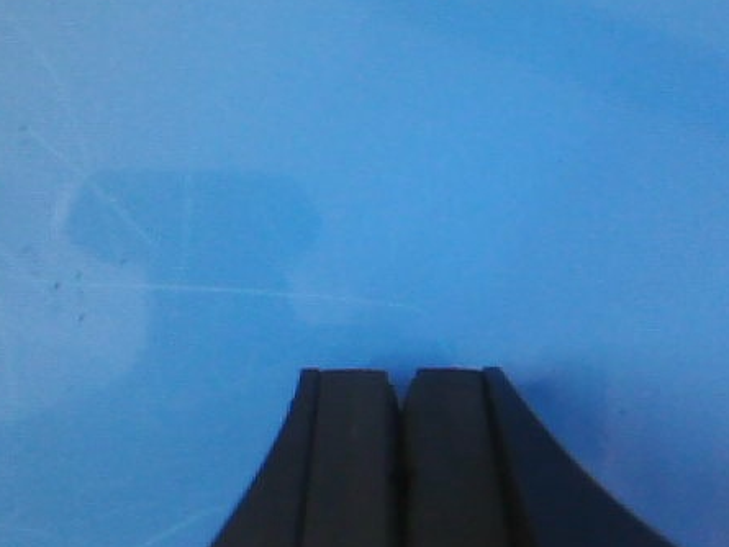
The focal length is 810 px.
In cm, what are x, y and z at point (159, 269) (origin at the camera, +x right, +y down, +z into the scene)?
(-3.2, -0.1, 12.9)

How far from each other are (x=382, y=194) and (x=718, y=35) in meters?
0.06

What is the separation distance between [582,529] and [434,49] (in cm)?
7.9

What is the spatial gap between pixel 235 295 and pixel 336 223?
20mm

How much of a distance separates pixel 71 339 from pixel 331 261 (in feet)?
0.14

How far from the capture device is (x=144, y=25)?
128 millimetres

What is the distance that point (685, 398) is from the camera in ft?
0.42

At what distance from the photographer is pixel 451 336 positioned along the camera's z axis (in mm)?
129

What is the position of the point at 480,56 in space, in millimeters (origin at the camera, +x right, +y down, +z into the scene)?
(19, -35, 128)

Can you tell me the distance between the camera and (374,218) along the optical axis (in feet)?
0.42

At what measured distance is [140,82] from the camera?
12.8 centimetres

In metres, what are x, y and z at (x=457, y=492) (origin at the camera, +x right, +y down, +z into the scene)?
(0.010, 0.023, 0.088)

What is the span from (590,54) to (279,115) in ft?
0.17

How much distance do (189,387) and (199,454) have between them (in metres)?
0.01

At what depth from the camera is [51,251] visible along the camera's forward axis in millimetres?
129

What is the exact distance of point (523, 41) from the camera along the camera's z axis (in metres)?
0.13

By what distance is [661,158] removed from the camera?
0.416 ft

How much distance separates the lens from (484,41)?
12.8 cm
